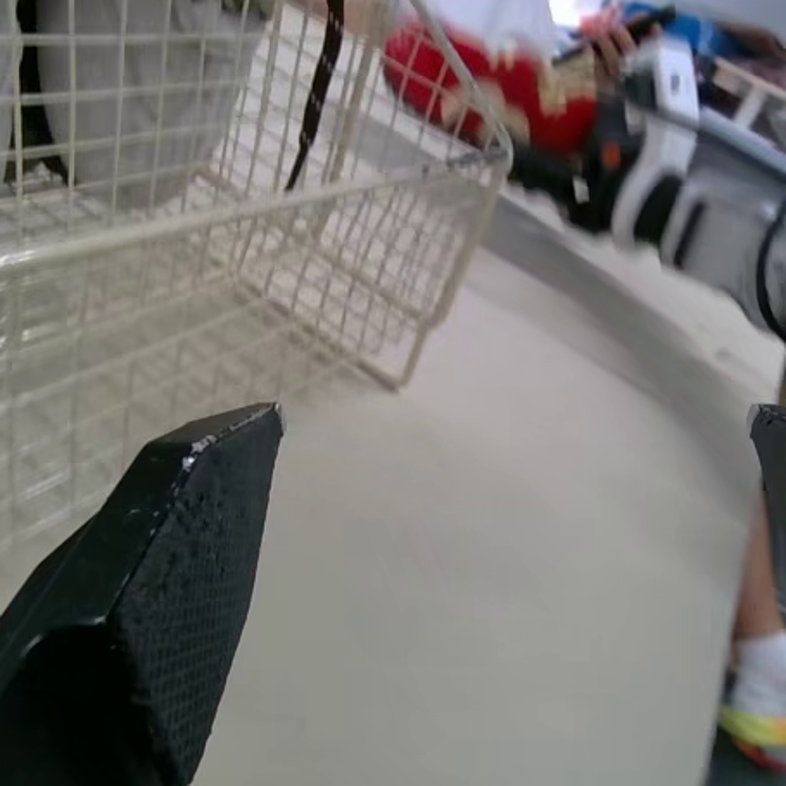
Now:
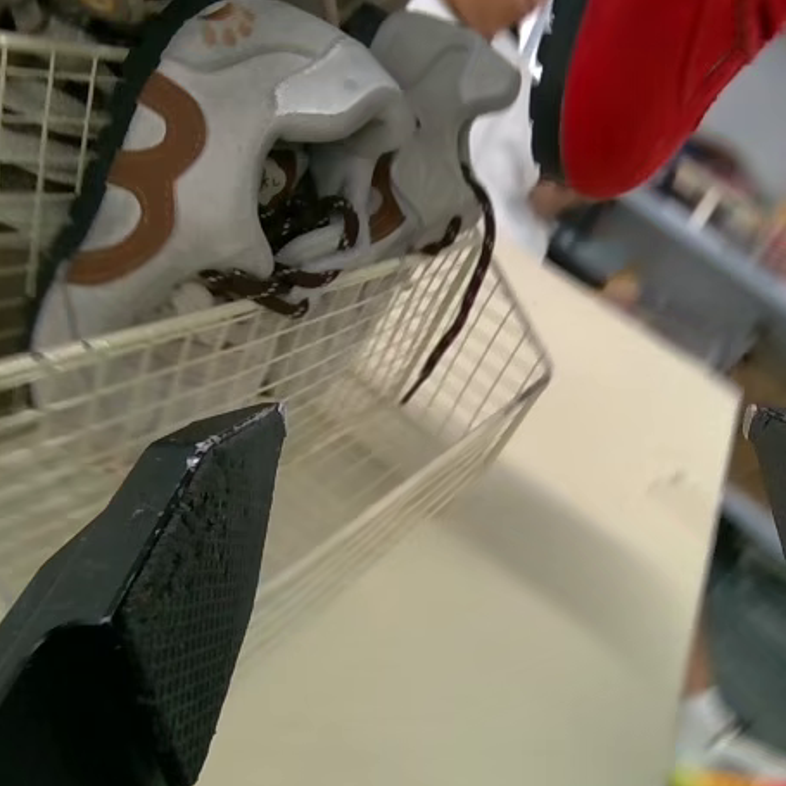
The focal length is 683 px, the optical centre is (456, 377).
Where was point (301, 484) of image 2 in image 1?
[190, 347]
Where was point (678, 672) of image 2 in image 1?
[731, 578]
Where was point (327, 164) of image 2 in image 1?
out of view
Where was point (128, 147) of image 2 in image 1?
out of view
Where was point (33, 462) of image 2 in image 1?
out of view
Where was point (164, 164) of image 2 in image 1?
out of view
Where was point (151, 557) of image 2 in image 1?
on the gripper
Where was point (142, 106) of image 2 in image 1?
out of view
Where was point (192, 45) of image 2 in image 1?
out of view
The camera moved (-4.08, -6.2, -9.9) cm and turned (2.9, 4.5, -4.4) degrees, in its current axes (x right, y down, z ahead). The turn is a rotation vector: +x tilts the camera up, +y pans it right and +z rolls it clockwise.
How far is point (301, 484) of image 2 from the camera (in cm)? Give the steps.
Match in image 1: (190, 347)
Lens distortion: small
With the camera's turn undone = (190, 347) rotated by (-2.9, -4.5, 4.4) degrees = (129, 358)
Shift in x = 129 − 301 = -172 px
Pixels from centre = 129 − 456 = -327 px
Depth = (focal length × move right − pixels from centre × move ahead) / shift = (683 × (-4.08) − (-327) × (-9.9)) / (-172) = (-2786.64 − 3237.3) / (-172) = -6023.94 / (-172) = 35.0 cm
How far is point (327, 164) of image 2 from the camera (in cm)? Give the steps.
Match in image 1: out of view, so can't triangulate
Depth by eye ≈ 21.4 cm
